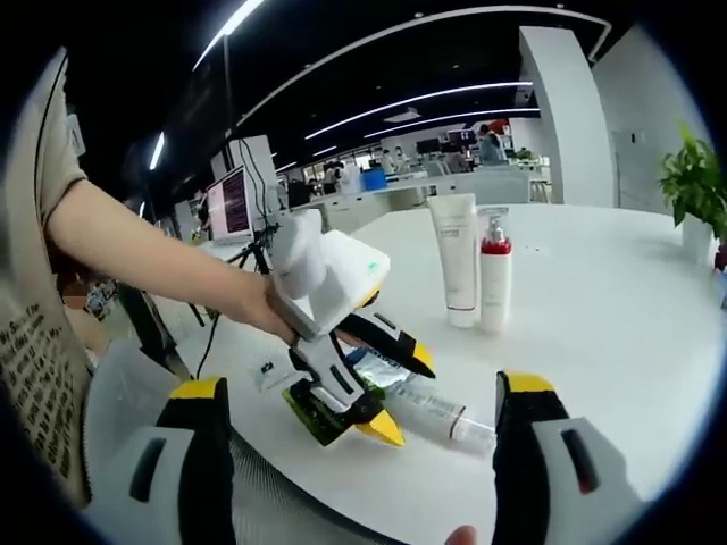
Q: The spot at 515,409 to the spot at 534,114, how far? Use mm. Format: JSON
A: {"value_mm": 6728}
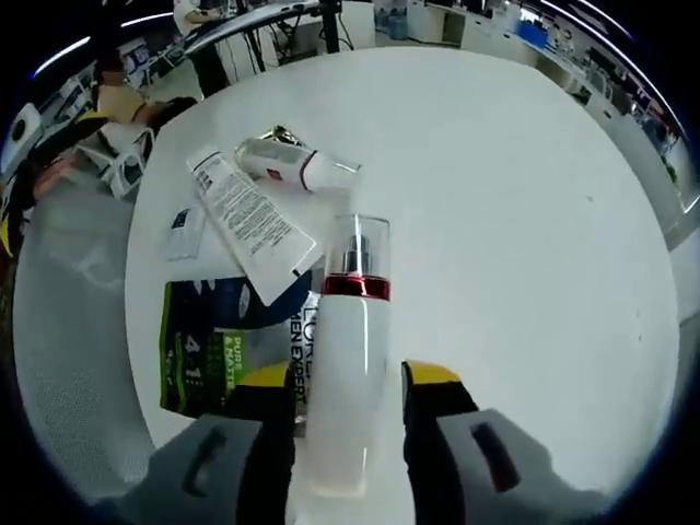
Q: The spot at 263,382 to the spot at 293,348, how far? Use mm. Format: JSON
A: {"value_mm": 61}
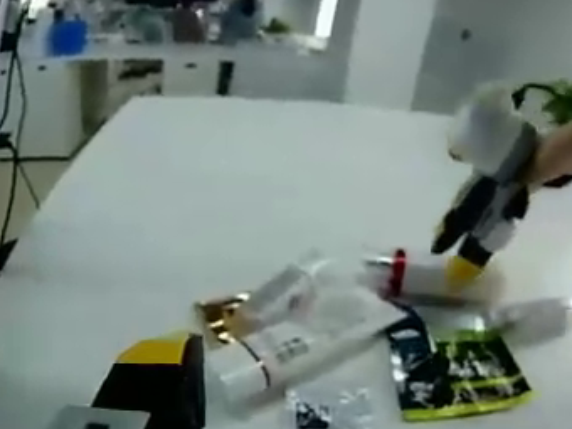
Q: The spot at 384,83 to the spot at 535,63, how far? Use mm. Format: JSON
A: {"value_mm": 1307}
